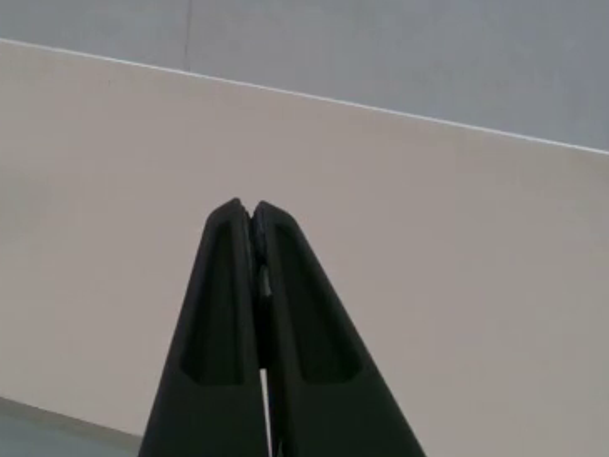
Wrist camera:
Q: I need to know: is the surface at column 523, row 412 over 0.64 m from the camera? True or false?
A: False
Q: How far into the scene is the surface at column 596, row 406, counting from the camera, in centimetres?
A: 40.1 cm
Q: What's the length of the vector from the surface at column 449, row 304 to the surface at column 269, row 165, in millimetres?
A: 209 mm
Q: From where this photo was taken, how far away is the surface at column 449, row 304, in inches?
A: 17.4 in
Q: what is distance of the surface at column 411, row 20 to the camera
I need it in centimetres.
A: 73.0 cm
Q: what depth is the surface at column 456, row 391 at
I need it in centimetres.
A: 38.2 cm
